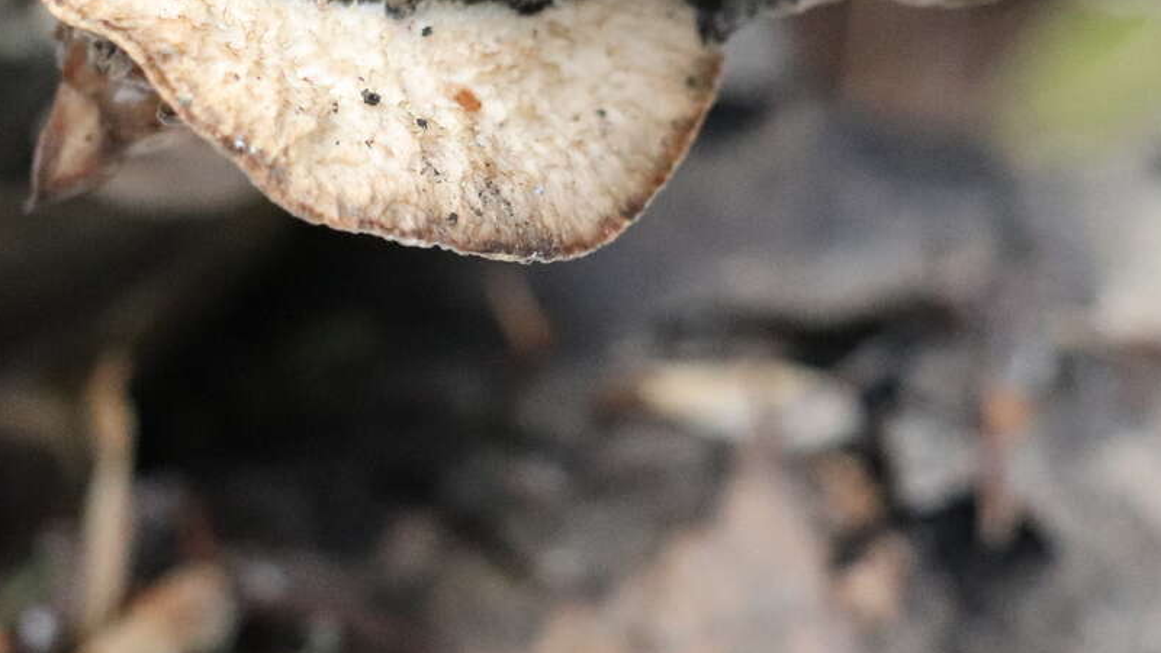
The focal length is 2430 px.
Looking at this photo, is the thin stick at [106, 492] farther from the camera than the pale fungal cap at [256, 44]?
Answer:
yes
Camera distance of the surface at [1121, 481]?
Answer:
About 18.9 cm.
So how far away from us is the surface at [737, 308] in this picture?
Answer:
Estimated at 20.3 cm.
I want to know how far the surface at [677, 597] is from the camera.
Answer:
Maybe 18.0 cm.
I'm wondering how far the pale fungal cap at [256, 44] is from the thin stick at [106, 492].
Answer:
Estimated: 7.5 cm.
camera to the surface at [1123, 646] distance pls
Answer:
It's about 17.9 cm away.
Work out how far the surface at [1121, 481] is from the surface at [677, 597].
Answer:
approx 3.7 cm
